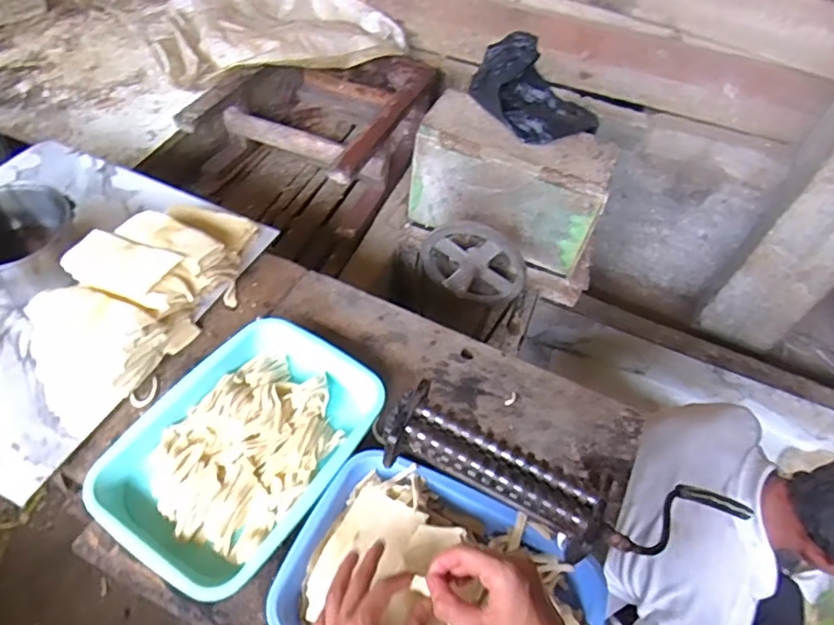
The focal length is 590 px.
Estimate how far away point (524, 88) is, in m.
1.021
